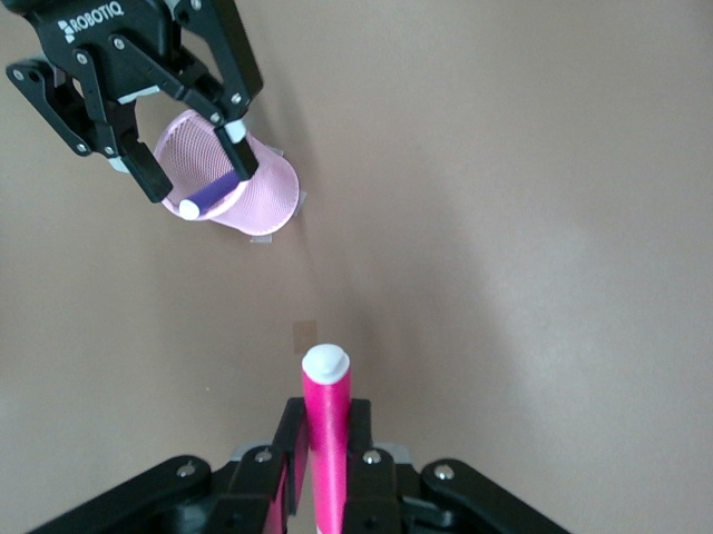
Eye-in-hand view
Q1. how much farther is the spot at pixel x=22, y=367 compared to the magenta pen at x=326, y=411
Reply in plain English.
A1. With the magenta pen at x=326, y=411 set to zero depth, the spot at pixel x=22, y=367 sits at 347 millimeters.

Q2. Depth of the spot at pixel x=85, y=277 from the viewer? Reply in plain English.
A2. The range from the camera to the spot at pixel x=85, y=277 is 473 millimeters.

Q3. How far is the spot at pixel x=517, y=381 away from the magenta pen at x=326, y=411? Reply in plain English.
A3. As the crow flies, the spot at pixel x=517, y=381 to the magenta pen at x=326, y=411 is 255 millimeters.

Q4. distance camera the spot at pixel x=569, y=94
Reply in plain English.
A4. In this image, the depth of the spot at pixel x=569, y=94 is roughly 355 millimeters.

Q5. If you measured straight from the spot at pixel x=85, y=277 to the spot at pixel x=654, y=450 with a ruler, what would you get? Reply in plain English.
A5. distance from the spot at pixel x=85, y=277 to the spot at pixel x=654, y=450 is roughly 560 millimeters

Q6. Roughly how far is the spot at pixel x=569, y=94 from the spot at pixel x=212, y=159 in the actual scene? Reply in plain English.
A6. In the real scene, the spot at pixel x=569, y=94 and the spot at pixel x=212, y=159 are separated by 307 millimeters, point to point.

Q7. I'd like the distance from the camera to the spot at pixel x=517, y=381. Reply in plain English.
A7. Seen from the camera, the spot at pixel x=517, y=381 lies at a depth of 348 millimeters.

Q8. Distance of the spot at pixel x=22, y=367 relative to the spot at pixel x=188, y=250? Reply in plain English.
A8. The distance of the spot at pixel x=188, y=250 from the spot at pixel x=22, y=367 is about 250 millimeters.

